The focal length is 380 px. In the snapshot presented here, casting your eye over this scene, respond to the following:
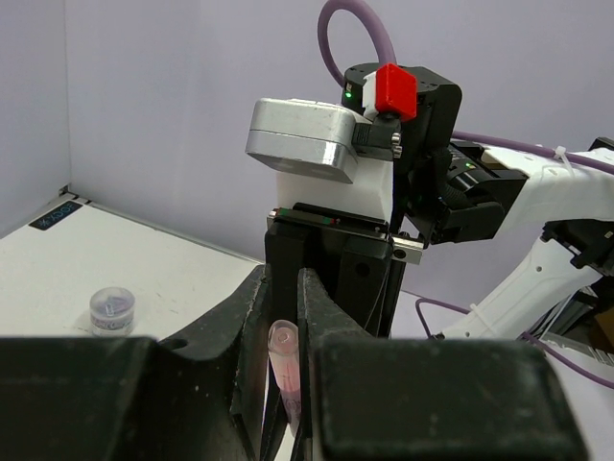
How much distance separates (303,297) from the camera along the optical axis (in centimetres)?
10.9

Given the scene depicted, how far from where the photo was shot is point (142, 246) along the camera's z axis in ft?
2.364

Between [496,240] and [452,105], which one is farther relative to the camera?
[496,240]

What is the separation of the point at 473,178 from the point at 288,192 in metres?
0.151

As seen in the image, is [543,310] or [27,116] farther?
[27,116]

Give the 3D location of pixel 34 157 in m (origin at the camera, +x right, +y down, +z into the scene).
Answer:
(-0.499, -0.145, 0.700)

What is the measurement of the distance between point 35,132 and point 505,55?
2.649ft

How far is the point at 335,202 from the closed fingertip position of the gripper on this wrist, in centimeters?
5.3

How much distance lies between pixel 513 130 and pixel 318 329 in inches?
26.14

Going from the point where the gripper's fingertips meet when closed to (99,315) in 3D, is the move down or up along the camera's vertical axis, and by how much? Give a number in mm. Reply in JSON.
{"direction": "down", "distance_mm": 95}

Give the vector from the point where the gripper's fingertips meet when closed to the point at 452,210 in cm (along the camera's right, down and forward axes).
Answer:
(10.9, -3.3, 10.5)

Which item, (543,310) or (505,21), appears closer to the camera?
(543,310)

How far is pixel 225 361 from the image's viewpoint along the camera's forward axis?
0.197 ft

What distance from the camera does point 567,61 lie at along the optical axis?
1.810 feet

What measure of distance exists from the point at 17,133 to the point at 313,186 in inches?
27.40

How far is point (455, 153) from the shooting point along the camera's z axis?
29.8 cm

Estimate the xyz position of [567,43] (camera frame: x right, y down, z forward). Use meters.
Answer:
(0.388, -0.276, 0.540)

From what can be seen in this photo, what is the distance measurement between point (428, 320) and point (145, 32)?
764mm

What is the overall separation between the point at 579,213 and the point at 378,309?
27.7 centimetres

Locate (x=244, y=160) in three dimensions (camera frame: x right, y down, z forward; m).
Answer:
(-0.108, -0.143, 0.735)

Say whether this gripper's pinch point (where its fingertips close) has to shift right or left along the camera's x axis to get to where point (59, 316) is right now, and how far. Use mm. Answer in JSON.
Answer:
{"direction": "left", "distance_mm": 347}

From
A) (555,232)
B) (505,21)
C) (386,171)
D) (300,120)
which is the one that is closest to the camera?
(300,120)

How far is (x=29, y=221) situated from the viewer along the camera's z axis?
2.273 ft

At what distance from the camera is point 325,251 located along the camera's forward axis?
0.616 feet

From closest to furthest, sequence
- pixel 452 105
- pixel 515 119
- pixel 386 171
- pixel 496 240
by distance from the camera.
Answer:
pixel 386 171
pixel 452 105
pixel 515 119
pixel 496 240

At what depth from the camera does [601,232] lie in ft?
1.300

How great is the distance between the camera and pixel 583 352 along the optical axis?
850 mm
